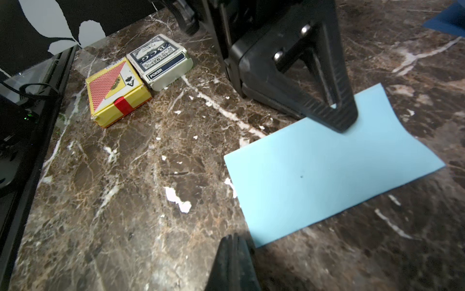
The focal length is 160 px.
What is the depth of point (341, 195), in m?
0.101
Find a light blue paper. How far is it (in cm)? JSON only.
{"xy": [310, 171], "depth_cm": 10.8}
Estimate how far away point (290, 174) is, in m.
0.109
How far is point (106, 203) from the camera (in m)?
0.141
